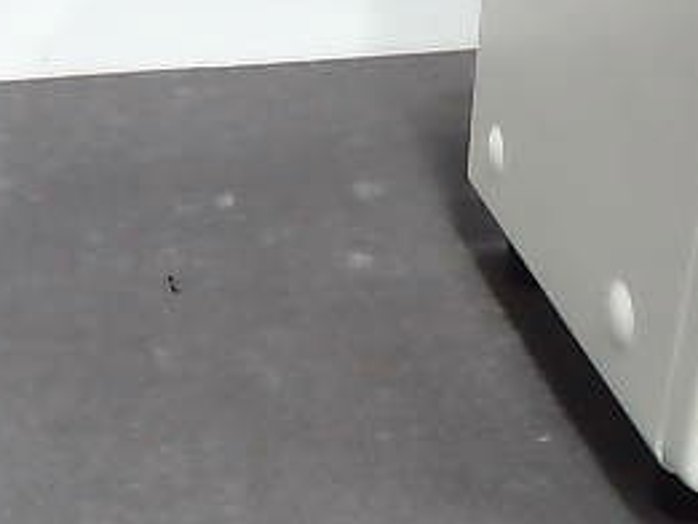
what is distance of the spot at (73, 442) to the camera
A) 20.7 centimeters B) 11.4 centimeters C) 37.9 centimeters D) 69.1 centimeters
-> C
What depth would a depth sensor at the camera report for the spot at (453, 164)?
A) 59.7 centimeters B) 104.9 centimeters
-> A
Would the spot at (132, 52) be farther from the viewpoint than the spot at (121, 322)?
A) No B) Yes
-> B
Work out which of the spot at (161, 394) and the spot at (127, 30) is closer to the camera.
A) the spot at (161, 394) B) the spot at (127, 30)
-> A
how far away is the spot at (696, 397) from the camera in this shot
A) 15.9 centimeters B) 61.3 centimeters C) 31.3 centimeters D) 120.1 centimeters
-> C
